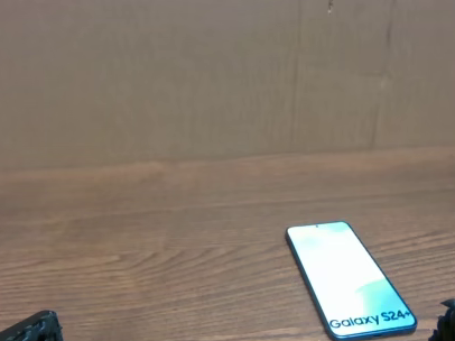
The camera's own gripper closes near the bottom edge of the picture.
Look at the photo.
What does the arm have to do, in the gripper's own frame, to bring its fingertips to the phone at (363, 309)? right: 10.8 cm / down: 14.8 cm / forward: 16.9 cm
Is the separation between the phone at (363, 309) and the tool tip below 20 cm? no
